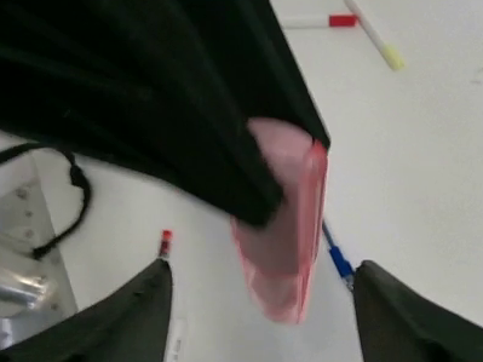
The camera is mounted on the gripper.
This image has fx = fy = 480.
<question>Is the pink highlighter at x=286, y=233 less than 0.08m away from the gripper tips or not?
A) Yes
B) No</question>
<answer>A)</answer>
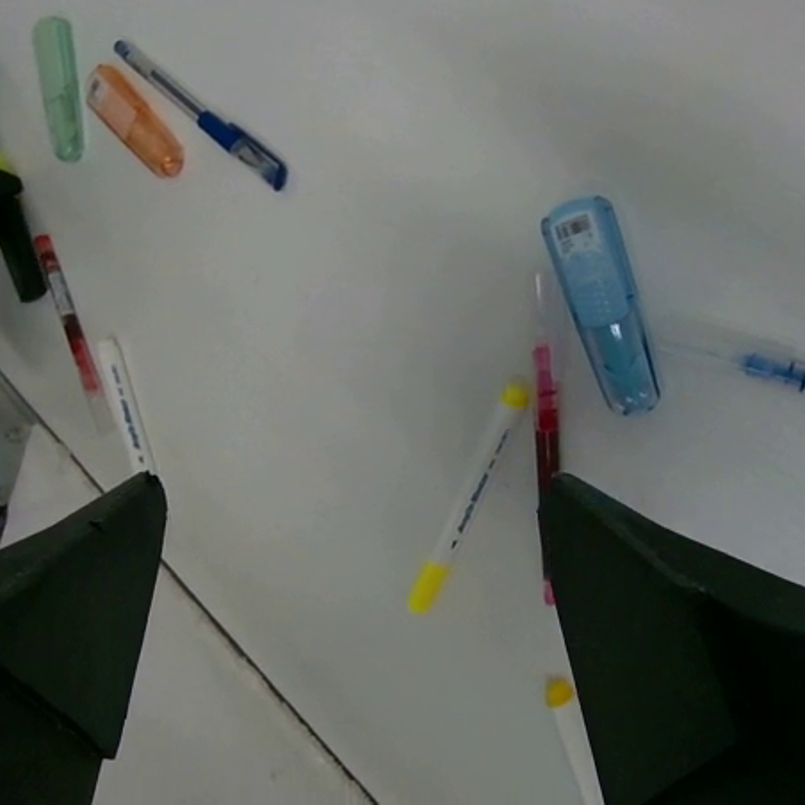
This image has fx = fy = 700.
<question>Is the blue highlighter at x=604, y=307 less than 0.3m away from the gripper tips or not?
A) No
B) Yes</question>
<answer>B)</answer>
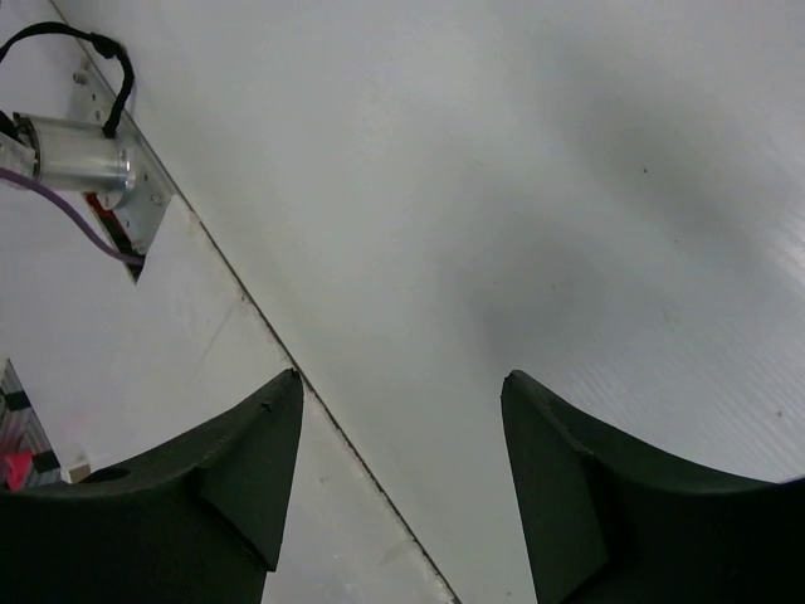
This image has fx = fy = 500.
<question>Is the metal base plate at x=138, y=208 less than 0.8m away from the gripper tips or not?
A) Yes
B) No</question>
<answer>A)</answer>
